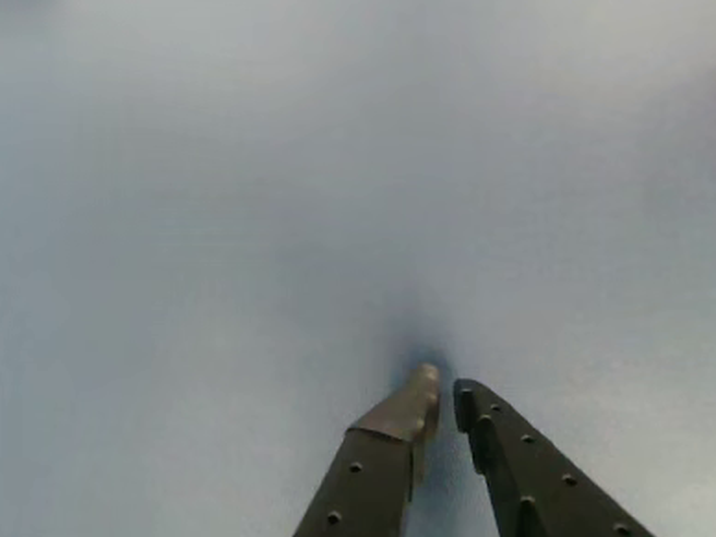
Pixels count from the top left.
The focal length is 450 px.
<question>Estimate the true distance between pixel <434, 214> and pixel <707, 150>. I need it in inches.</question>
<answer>3.5</answer>
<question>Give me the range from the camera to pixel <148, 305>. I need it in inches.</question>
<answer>6.0</answer>
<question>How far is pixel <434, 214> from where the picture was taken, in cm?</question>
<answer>14.5</answer>
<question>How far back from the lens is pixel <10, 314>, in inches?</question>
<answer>6.2</answer>
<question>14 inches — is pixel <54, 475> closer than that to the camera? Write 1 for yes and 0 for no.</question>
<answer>1</answer>
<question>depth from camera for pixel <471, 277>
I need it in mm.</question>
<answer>142</answer>
